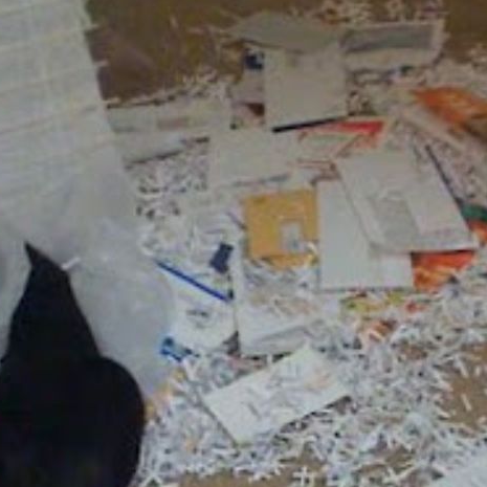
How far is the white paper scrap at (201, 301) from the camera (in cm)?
188.0
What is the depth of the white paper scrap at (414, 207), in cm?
200.6
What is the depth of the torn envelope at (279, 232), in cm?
199.5
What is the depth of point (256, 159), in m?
2.127
